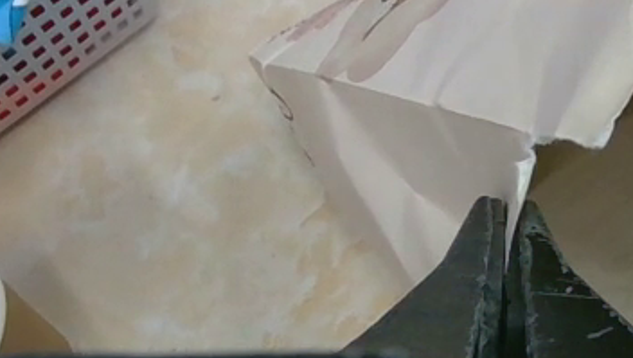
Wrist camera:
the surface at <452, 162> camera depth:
13.9 centimetres.
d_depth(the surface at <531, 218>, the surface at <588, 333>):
4.7 centimetres.
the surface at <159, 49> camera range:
46.7 centimetres.
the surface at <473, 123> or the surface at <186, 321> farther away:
The surface at <186, 321>.
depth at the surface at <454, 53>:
13.6 centimetres.
